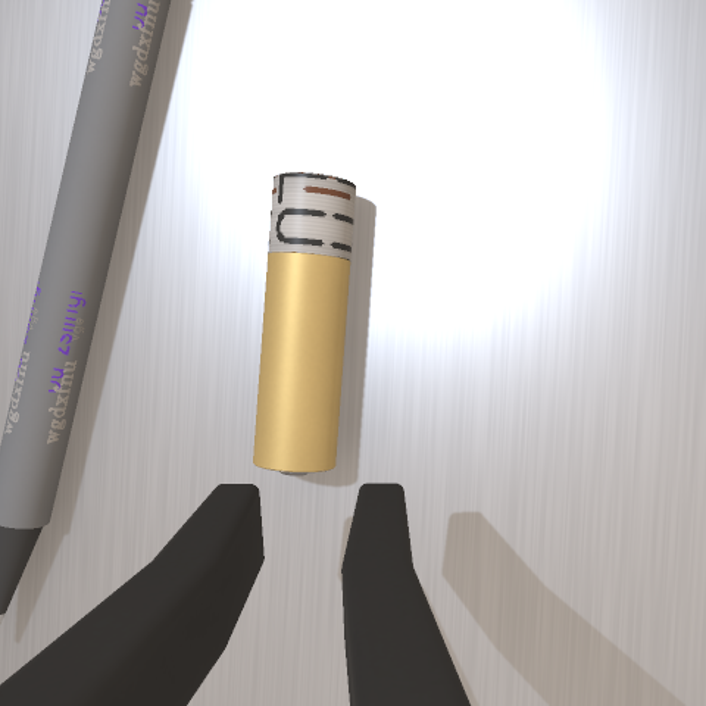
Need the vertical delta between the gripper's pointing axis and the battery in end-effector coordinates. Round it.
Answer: 1 inch up
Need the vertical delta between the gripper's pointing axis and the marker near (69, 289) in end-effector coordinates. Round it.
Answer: 1 inch up
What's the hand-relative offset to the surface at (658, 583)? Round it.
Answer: 2 inches to the right, 1 inch down, 1 inch forward
